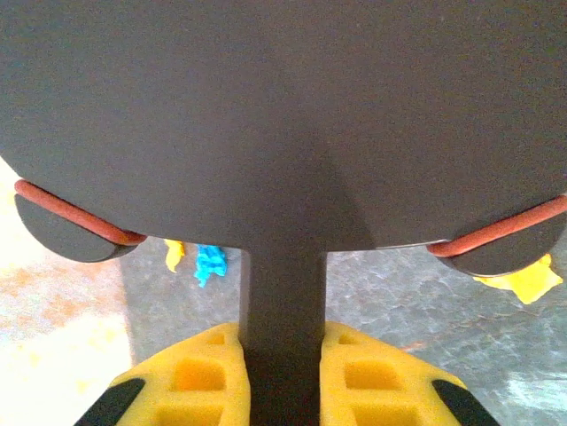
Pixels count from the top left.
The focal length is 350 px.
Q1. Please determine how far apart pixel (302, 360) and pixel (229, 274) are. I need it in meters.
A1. Roughly 0.359 meters.

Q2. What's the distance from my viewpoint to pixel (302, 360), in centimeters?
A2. Roughly 7.6 centimeters.

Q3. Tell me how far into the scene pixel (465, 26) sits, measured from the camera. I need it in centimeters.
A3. Roughly 5.4 centimeters.

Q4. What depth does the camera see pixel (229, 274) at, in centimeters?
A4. Roughly 42.4 centimeters.

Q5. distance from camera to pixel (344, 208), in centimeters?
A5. Roughly 7.1 centimeters.

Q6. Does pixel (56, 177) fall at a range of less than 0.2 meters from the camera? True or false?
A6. True.

